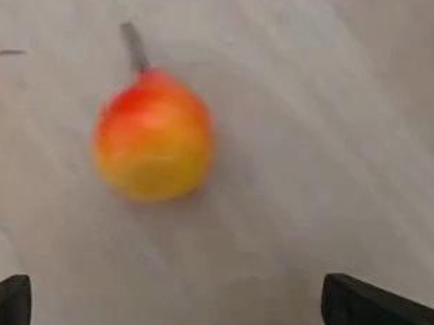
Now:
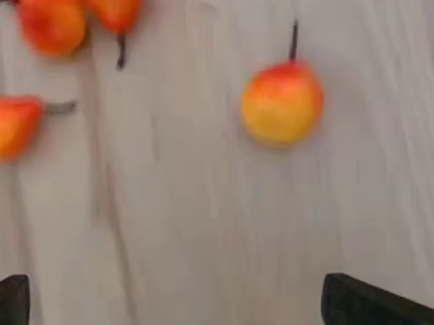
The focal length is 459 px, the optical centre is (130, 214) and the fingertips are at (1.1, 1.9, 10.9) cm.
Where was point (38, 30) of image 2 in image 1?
out of view
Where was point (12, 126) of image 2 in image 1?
out of view
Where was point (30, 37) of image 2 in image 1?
out of view
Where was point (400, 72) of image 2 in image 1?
[294, 31]
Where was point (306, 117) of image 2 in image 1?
[197, 146]
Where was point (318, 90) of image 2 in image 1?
[197, 101]
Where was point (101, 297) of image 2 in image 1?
out of view
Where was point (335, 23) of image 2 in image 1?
[180, 3]
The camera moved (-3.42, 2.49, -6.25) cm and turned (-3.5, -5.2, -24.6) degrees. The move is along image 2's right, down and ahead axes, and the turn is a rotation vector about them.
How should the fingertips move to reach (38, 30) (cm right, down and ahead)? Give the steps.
Same point in image 1: out of view, so can't triangulate
Depth ≈ 19.7 cm
Right of the camera = (x - centre x) × depth / focal length = (38 - 130) × 19.7 / 459 = -3.9 cm
Down from the camera = (y - centre y) × depth / focal length = (30 - 214) × 19.7 / 459 = -7.9 cm
From the fingertips = (right, down, depth) - fingertips = (-3.9, -7.9, 19.7) - (1.1, 1.9, 10.9) = (-5.0, -9.8, 8.8) cm
Between the fingers? no
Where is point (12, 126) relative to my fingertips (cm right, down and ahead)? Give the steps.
Same point in image 1: out of view, so can't triangulate
Depth ≈ 20.3 cm
Right of the camera = (x - centre x) × depth / focal length = (12 - 130) × 20.3 / 459 = -5.2 cm
Down from the camera = (y - centre y) × depth / focal length = (126 - 214) × 20.3 / 459 = -3.9 cm
From the fingertips = (right, down, depth) - fingertips = (-5.2, -3.9, 20.3) - (1.1, 1.9, 10.9) = (-6.3, -5.8, 9.4) cm
Between the fingers? no
